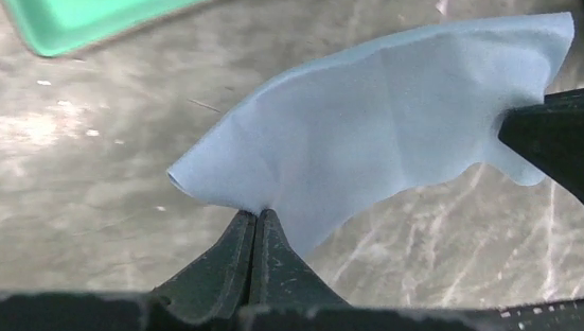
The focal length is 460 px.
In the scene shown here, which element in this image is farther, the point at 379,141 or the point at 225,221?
the point at 225,221

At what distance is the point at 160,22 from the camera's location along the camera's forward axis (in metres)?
0.175

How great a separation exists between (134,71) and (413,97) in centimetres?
10.8

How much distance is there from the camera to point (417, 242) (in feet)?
0.803

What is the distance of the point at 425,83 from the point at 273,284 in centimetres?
8.8

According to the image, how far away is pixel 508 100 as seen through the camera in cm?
13.9

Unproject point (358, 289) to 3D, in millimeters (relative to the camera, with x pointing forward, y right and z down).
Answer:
(248, 36, 67)

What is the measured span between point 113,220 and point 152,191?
0.022 m

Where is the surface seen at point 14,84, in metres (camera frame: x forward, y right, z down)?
(0.171, -0.107, -0.031)

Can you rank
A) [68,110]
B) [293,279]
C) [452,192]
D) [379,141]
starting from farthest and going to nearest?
[452,192], [68,110], [379,141], [293,279]

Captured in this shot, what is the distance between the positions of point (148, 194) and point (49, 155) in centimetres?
4.3

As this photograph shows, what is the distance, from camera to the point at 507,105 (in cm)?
14.0

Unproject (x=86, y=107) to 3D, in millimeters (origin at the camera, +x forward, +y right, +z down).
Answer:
(181, -83, -23)

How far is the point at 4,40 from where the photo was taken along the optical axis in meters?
0.165

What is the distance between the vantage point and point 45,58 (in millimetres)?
171

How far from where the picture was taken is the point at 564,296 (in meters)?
0.287

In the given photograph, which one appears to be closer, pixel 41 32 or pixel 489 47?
pixel 489 47

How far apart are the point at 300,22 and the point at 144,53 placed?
64 mm

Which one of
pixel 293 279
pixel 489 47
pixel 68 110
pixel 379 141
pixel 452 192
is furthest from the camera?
pixel 452 192

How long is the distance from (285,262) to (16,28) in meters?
0.141

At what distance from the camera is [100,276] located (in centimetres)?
21.0

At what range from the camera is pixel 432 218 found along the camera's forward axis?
9.49 inches

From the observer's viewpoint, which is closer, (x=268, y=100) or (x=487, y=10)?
(x=268, y=100)
